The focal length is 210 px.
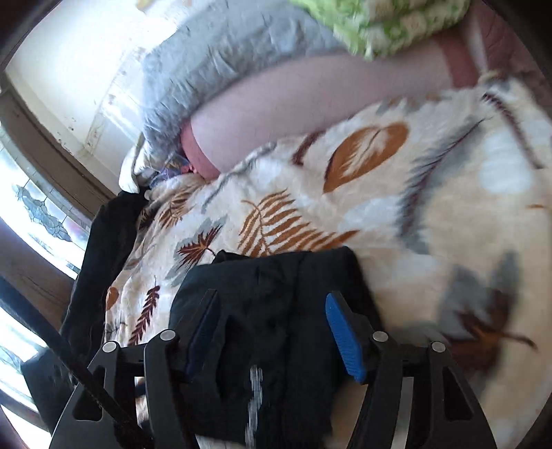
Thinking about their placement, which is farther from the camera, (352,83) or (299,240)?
(352,83)

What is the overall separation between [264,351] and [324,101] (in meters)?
0.422

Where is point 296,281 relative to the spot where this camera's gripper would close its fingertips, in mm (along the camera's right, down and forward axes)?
(17, -2, 36)

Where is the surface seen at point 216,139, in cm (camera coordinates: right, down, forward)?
(-13.8, -24.0, 47.0)

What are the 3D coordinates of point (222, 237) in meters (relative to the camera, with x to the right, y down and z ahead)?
(-0.081, 0.000, 0.330)

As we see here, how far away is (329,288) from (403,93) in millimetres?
401

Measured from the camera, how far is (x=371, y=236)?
189 millimetres

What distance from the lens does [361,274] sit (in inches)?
6.75

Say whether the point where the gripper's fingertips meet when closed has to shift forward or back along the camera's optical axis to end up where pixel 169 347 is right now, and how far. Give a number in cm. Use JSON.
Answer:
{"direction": "back", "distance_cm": 6.3}

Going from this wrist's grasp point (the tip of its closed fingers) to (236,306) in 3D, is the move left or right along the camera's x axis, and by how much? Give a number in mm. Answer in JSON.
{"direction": "left", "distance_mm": 34}

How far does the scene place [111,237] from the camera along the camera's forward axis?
21.43 inches

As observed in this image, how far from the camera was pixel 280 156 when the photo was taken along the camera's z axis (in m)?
0.375

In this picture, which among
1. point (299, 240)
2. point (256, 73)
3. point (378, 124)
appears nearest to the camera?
point (299, 240)

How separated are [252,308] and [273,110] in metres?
0.391

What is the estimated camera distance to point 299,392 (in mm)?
113

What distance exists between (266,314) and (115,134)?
1200 millimetres

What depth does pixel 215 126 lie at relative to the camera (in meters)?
0.451

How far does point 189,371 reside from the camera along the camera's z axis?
0.200 ft

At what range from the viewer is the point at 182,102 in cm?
40.9

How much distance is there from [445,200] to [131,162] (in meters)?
0.838

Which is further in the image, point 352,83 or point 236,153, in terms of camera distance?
point 236,153

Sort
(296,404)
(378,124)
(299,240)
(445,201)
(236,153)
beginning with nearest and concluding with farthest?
(296,404)
(445,201)
(299,240)
(378,124)
(236,153)

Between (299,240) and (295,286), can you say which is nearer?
(295,286)

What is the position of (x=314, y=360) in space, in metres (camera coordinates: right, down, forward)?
(0.028, 0.084, 0.125)

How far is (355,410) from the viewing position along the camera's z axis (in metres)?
0.110

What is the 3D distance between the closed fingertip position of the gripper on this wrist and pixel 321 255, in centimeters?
5.9

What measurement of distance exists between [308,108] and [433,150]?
10.57 inches
